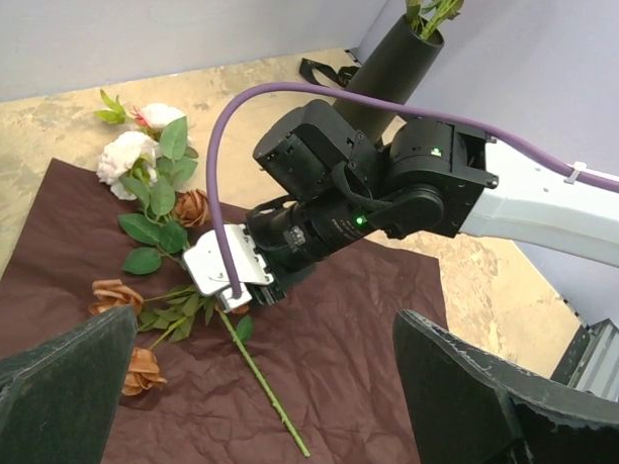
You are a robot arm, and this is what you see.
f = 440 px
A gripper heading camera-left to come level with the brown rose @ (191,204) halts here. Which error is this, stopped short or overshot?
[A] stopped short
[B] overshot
[A]

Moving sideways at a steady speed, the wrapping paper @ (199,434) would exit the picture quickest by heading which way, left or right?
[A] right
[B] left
[B]

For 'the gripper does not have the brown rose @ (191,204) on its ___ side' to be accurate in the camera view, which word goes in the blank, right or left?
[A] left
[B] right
[B]

